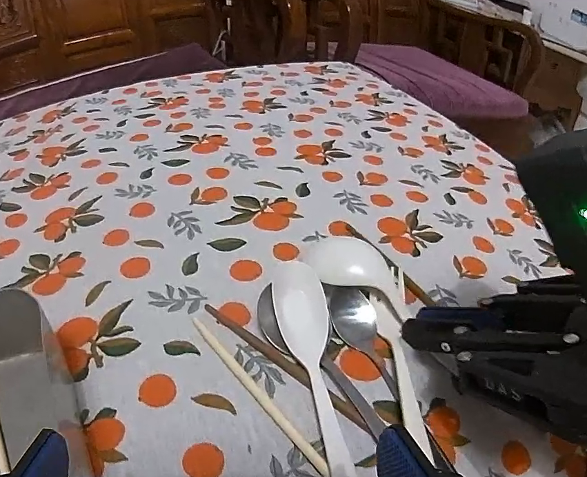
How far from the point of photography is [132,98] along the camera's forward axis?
0.542 meters

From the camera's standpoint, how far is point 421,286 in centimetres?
29.0

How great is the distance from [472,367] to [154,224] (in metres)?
0.249

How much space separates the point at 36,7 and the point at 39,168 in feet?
2.967

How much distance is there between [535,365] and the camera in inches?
5.68

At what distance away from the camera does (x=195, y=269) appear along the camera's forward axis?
0.283 m

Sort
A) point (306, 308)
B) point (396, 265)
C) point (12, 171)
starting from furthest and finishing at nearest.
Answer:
1. point (12, 171)
2. point (396, 265)
3. point (306, 308)

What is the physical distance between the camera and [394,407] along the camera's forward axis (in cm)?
21.4

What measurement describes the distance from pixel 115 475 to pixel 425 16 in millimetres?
1669

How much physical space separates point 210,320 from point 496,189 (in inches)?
13.22

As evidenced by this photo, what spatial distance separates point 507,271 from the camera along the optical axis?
1.034 ft

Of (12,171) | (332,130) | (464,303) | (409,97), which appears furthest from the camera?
(409,97)

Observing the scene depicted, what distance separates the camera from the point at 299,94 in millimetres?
567

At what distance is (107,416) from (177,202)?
0.196 m

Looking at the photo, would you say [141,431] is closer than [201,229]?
Yes

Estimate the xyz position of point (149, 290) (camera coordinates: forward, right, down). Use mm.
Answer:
(263, -94, 33)

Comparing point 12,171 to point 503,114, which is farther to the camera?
point 503,114

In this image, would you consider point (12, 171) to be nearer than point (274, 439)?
No

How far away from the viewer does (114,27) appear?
1.037m

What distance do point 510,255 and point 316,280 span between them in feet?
0.629

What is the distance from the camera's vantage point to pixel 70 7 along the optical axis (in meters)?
0.957

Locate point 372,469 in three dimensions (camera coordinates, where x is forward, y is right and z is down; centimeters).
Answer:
(18.5, 4.3, 11.1)

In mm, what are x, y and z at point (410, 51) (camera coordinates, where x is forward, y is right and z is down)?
(1325, 416, -651)
